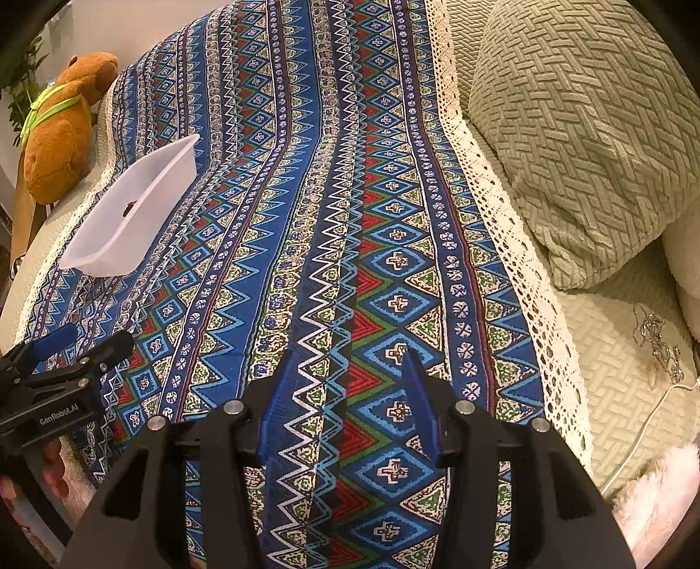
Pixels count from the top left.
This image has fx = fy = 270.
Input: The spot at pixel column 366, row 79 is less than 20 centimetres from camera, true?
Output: no
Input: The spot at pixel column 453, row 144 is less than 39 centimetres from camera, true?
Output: yes
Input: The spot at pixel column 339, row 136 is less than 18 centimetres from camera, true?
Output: no
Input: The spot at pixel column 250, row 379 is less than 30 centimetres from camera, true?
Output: yes
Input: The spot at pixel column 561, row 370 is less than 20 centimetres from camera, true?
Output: yes
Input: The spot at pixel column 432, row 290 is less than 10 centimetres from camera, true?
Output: no
